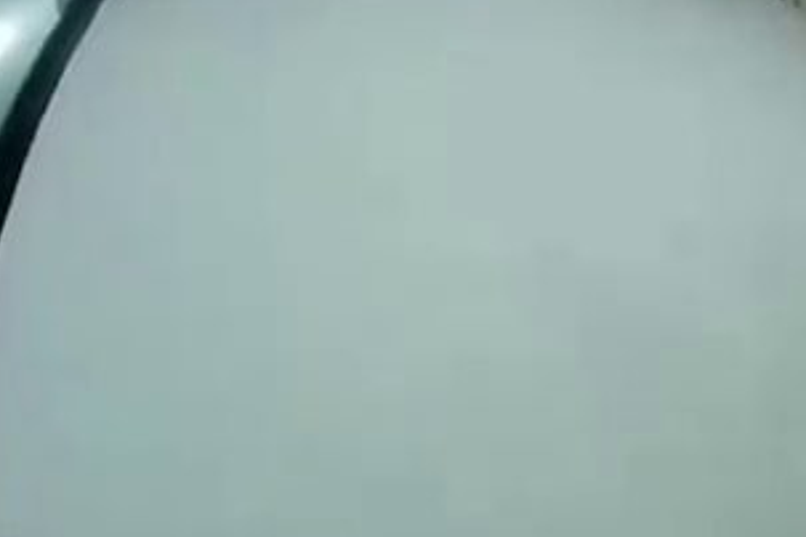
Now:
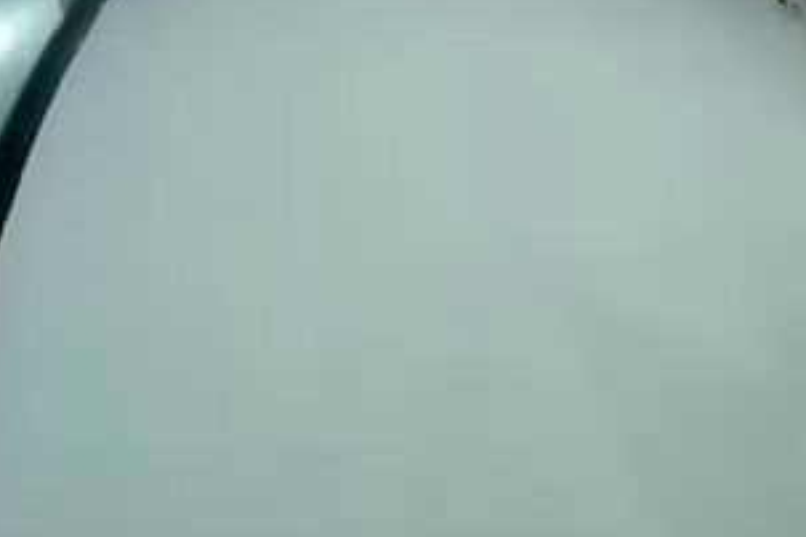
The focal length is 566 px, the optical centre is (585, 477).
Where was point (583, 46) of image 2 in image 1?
[583, 42]
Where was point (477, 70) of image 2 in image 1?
[476, 66]
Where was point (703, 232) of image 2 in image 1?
[703, 227]
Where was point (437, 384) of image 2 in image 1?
[437, 380]
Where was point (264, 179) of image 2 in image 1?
[263, 177]
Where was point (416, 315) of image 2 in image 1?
[416, 311]
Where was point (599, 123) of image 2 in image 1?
[599, 119]
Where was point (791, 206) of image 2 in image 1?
[791, 201]
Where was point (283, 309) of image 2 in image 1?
[283, 307]
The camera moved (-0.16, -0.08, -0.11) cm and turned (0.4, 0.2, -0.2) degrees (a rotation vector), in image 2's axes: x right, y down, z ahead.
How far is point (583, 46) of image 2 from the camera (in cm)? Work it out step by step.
Same point in image 1: (583, 42)
Lens distortion: too large to triangulate
Depth ≈ 78.6 cm
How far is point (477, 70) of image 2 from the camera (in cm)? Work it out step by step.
Same point in image 1: (476, 66)
Lens distortion: too large to triangulate
Depth ≈ 69.4 cm
